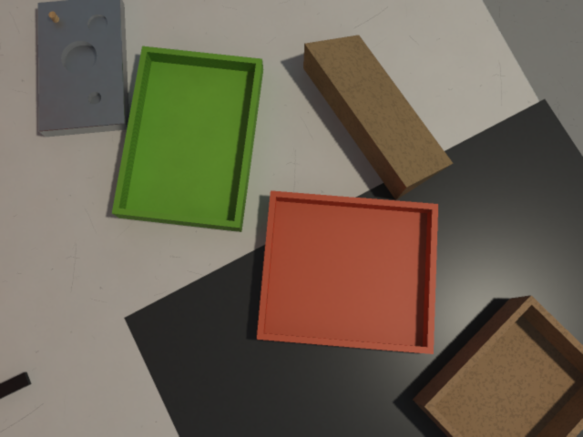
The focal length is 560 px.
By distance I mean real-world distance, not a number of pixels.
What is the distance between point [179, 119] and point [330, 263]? 177 mm
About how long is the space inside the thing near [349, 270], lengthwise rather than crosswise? 125 mm
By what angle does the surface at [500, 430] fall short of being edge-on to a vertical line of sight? 90°
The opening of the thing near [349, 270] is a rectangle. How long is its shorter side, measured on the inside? 107 mm
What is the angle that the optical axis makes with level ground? 79°
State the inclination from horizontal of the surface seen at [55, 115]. 0°
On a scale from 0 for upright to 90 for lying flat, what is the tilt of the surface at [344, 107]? 1°
